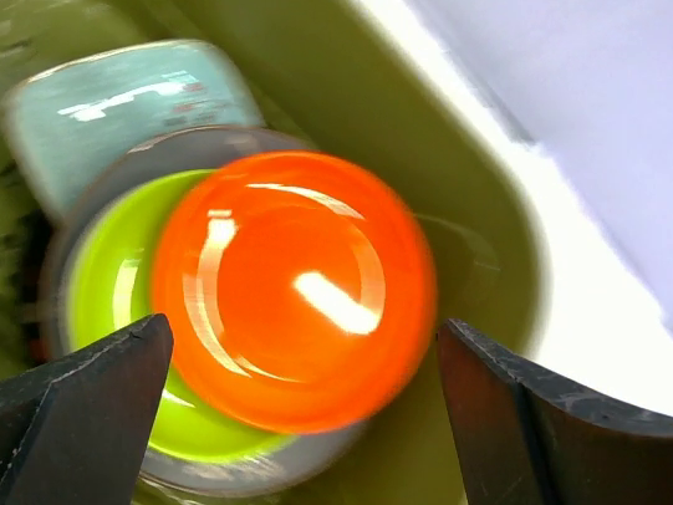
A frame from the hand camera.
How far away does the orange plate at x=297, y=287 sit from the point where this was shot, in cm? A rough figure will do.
26 cm

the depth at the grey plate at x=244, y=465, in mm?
266 mm

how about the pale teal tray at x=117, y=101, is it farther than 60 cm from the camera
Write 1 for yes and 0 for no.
0

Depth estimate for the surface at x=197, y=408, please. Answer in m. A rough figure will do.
0.24 m

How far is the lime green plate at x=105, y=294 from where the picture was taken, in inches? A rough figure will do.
9 in

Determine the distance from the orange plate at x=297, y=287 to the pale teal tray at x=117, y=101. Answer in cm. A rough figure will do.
15 cm

